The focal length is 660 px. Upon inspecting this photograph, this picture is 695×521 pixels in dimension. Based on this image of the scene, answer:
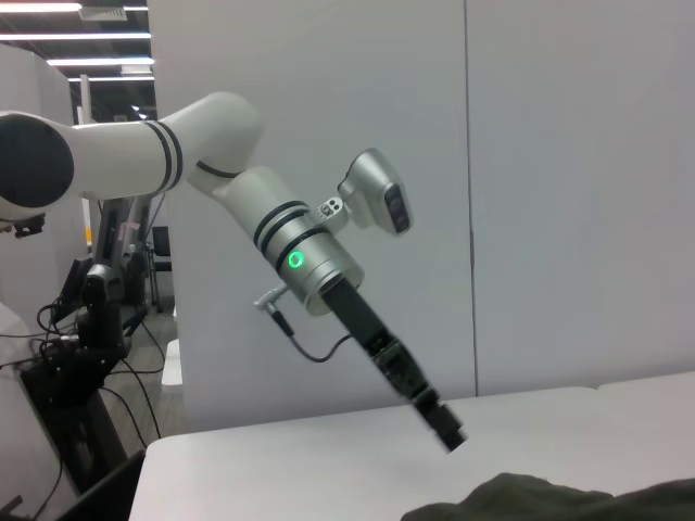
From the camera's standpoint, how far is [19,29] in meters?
5.391

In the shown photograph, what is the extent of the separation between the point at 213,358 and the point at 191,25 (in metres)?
0.419

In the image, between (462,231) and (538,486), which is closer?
(538,486)

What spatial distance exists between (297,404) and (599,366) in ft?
1.476

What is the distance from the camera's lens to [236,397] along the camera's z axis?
88.0cm

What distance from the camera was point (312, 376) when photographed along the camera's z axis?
897 millimetres

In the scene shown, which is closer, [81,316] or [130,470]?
[130,470]

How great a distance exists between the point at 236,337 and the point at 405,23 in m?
0.461

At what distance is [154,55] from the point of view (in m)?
0.804

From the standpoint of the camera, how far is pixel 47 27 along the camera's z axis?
17.836 feet

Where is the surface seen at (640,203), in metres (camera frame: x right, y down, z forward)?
(0.407, -0.086, 0.944)

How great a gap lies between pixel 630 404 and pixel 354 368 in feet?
1.160

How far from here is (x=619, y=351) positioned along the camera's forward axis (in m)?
0.980

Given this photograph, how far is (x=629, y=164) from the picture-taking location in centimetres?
93.1

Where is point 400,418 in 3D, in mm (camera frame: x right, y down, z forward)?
(58, 194, 829)

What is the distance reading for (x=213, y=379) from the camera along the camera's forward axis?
872 mm
